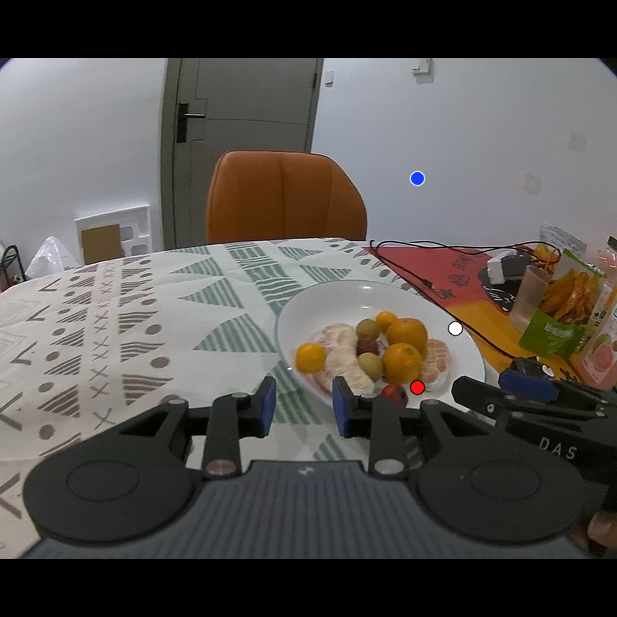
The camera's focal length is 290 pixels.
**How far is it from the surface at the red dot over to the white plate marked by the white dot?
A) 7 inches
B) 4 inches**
B) 4 inches

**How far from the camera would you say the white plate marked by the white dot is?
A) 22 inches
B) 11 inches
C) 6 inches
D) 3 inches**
B) 11 inches

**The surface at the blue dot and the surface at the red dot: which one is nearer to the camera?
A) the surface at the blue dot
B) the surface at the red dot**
B) the surface at the red dot

